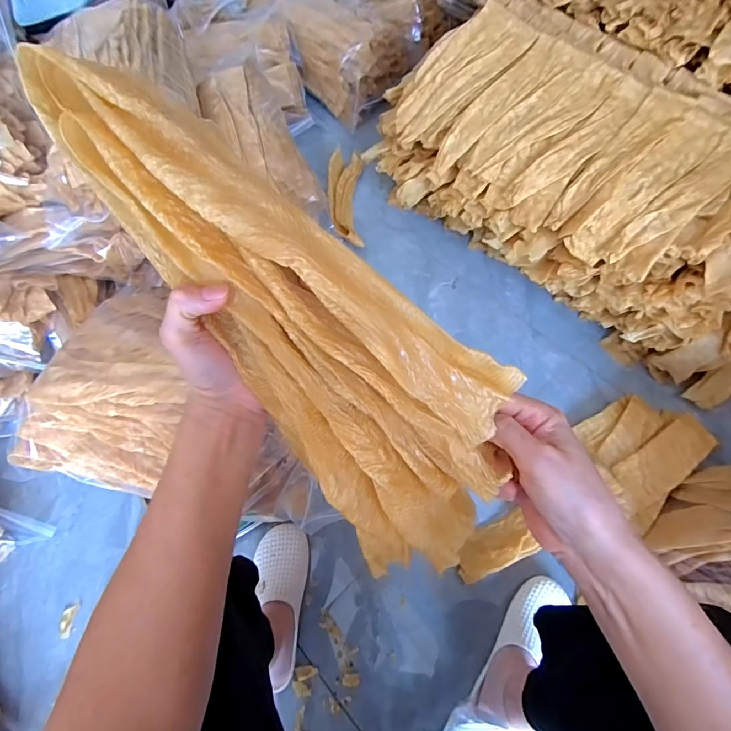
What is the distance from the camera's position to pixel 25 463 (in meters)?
0.584

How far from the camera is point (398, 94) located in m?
1.051

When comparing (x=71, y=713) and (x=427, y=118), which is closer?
(x=71, y=713)

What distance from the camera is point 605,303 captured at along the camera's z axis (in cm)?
85.4

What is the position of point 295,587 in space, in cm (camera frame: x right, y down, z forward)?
(-11.5, 36.1, 65.7)

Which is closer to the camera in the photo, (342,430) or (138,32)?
(342,430)

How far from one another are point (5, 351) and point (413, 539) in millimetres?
884

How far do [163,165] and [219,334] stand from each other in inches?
4.16

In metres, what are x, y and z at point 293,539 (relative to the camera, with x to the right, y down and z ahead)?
(-0.126, 0.301, 0.701)

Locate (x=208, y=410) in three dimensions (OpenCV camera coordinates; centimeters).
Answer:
(-10.8, 3.2, 27.9)

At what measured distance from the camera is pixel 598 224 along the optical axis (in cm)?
77.7

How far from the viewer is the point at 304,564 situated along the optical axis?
2.279ft

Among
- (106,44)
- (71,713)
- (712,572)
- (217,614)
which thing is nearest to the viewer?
(71,713)

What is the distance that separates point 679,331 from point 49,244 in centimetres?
122.0

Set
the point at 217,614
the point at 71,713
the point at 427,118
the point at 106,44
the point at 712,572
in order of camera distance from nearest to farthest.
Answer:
the point at 71,713
the point at 217,614
the point at 712,572
the point at 106,44
the point at 427,118

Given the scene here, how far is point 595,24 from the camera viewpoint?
0.925m

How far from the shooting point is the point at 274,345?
25.4cm

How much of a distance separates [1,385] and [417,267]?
0.931 meters

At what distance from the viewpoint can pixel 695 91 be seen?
856 millimetres

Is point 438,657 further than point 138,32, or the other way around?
point 138,32

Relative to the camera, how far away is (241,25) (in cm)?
119.6

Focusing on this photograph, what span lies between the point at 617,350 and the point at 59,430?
1055mm

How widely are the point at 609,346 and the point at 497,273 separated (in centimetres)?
29.6
